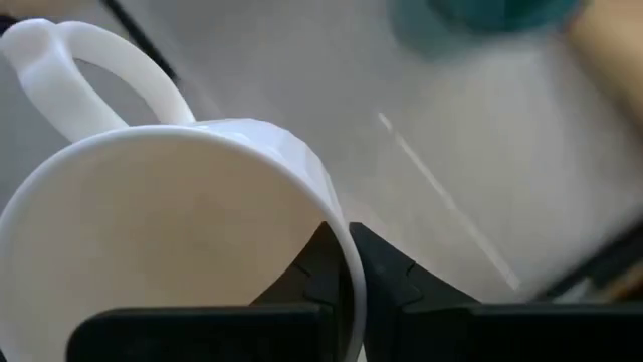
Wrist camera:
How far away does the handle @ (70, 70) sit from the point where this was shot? about 8.9 centimetres
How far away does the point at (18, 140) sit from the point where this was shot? about 29.7 centimetres
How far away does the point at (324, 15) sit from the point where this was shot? about 28.2 centimetres
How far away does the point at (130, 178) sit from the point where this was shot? about 10.2 centimetres
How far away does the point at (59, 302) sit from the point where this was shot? about 10.4 centimetres
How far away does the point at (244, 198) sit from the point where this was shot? about 11.6 centimetres
